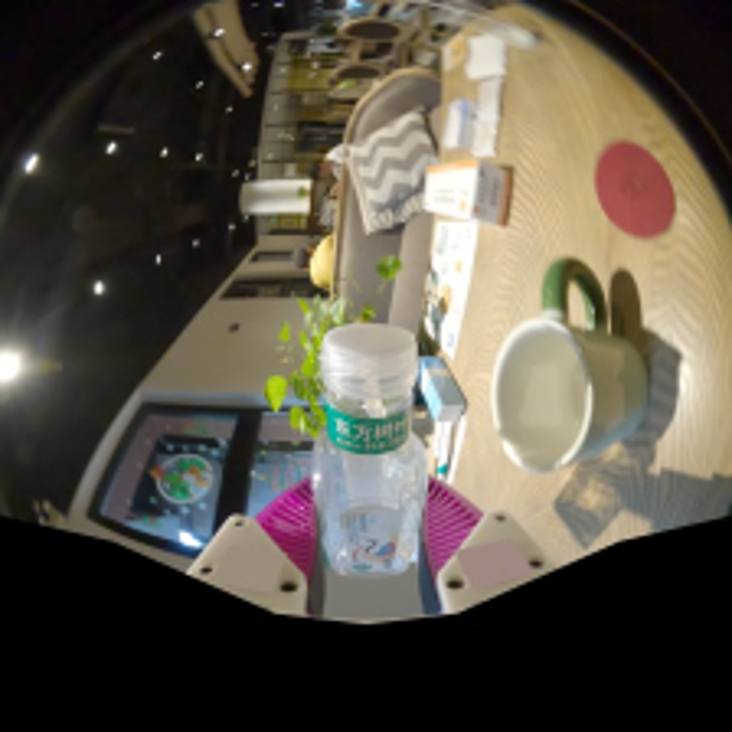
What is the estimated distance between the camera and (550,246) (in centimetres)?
21.4

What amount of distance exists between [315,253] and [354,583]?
85.63 inches

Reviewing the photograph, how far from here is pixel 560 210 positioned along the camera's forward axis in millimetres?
188

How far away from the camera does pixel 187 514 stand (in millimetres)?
1073

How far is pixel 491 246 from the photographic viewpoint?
0.315 metres

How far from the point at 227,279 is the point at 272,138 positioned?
334.1 centimetres

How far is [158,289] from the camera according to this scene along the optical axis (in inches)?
92.10

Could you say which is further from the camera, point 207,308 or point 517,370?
point 207,308

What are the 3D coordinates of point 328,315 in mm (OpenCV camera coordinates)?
(-65, -85, 481)

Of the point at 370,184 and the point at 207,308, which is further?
the point at 207,308

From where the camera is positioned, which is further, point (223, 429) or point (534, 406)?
point (223, 429)

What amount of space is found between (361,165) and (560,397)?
4.149ft

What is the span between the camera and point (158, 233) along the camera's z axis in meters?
2.294

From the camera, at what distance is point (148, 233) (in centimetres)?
211.9

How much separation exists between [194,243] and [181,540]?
3.556m

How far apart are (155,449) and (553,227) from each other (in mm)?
2036

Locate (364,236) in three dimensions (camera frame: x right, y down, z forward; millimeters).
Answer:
(-11, -639, 1329)

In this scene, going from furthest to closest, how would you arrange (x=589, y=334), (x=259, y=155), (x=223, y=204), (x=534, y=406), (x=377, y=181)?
(x=259, y=155) > (x=223, y=204) > (x=377, y=181) > (x=534, y=406) > (x=589, y=334)

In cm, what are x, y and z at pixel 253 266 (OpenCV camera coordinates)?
(-207.8, -181.2, 474.4)

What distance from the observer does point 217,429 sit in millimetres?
1653

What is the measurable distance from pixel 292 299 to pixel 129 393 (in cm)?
236.3

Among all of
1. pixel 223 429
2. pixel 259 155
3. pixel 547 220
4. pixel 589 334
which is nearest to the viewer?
pixel 589 334

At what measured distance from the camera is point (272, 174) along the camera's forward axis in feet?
15.518
